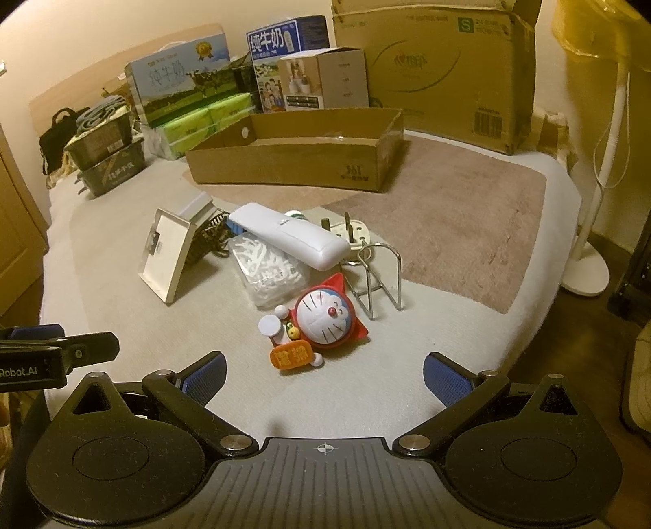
From the camera's point of view, is the spot at pixel (286, 353) more than 10 centimetres away?
yes
How far away from the viewer does the spot at pixel (121, 132) sit? Write numbers in words.
fifty-eight centimetres
The spot at pixel (562, 331) is how far from the spot at pixel (106, 94)? Write numbers in words.
two hundred twenty-six centimetres
